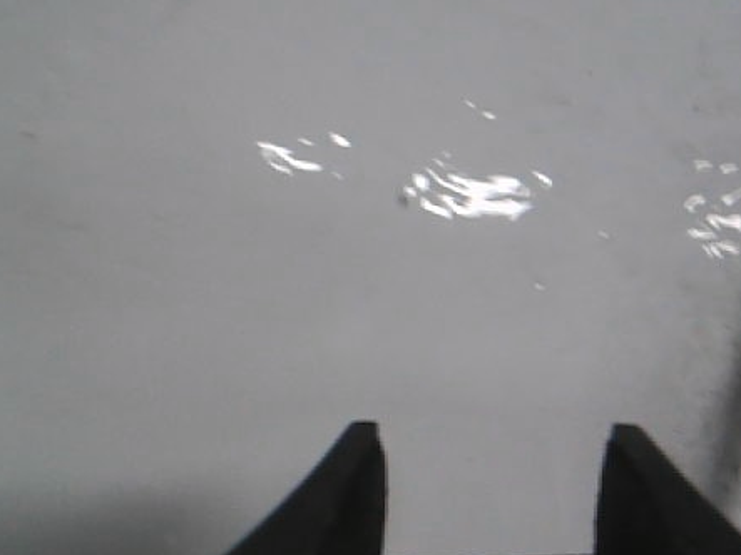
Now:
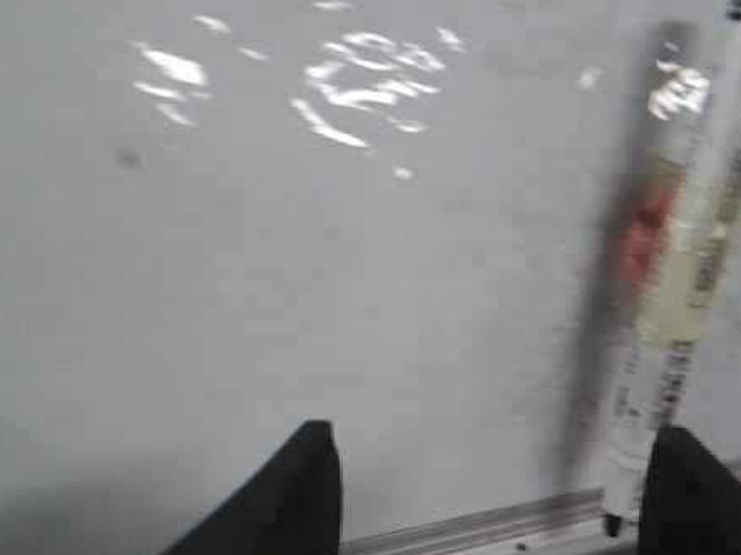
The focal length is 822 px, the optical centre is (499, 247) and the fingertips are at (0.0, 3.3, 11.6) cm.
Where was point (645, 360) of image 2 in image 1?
out of view
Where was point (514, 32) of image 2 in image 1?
[699, 133]
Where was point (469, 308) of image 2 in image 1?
[638, 361]
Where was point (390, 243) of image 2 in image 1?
[582, 294]
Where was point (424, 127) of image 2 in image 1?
[619, 201]
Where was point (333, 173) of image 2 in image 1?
[546, 230]
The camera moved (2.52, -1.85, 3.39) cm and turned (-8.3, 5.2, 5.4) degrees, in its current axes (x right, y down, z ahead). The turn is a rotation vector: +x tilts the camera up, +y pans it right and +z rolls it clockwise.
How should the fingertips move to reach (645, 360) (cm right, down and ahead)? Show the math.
Same point in image 1: out of view, so can't triangulate
Depth: about 19.3 cm
Right of the camera = (x - centre x) * depth / focal length = (645 - 499) * 19.3 / 822 = 3.4 cm
Down from the camera = (y - centre y) * depth / focal length = (360 - 247) * 19.3 / 822 = 2.7 cm
From the fingertips = (right, down, depth) - fingertips = (3.4, 2.7, 19.3) - (0.0, 3.3, 11.6) = (3.4, -0.6, 7.7) cm
Between the fingers? no
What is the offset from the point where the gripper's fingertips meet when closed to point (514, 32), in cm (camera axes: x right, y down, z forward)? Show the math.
Same point in image 1: (699, 133)
Lens distortion: small
With the camera's turn undone = (699, 133) rotated by (8.3, -5.2, -5.4) degrees = (609, -4)
Disparity in x = 609 - 514 = 95 px
Pixels from centre = 609 - 499 = 110 px
Depth = (focal length * move right - pixels from centre * move ahead) / disparity = (822 * 2.52 - 110 * 3.39) / 95 = (2071.44 - 372.9) / 95 = 1698.54 / 95 = 17.9 cm
Right of the camera = (x - centre x) * depth / focal length = (514 - 499) * 17.9 / 822 = 0.3 cm
Down from the camera = (y - centre y) * depth / focal length = (32 - 247) * 17.9 / 822 = -4.7 cm
From the fingertips = (right, down, depth) - fingertips = (0.3, -4.7, 17.9) - (0.0, 3.3, 11.6) = (0.3, -8.0, 6.3) cm
Between the fingers? no
